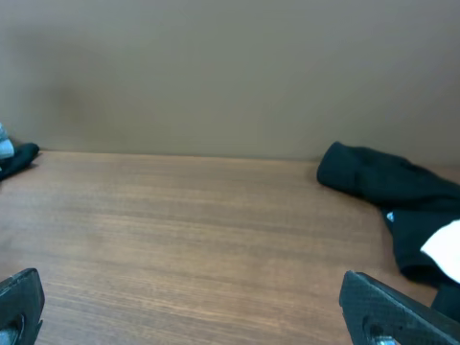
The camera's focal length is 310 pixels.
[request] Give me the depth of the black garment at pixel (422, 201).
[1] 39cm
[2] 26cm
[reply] 1
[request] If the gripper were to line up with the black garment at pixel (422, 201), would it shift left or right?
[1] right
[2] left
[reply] 1
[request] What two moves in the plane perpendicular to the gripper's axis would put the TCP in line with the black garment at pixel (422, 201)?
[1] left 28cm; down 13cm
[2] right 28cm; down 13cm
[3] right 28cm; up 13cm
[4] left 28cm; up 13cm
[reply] 2
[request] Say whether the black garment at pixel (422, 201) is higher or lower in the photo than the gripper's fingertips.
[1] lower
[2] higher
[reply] 2
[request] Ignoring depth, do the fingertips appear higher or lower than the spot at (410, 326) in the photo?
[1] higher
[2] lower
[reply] 1
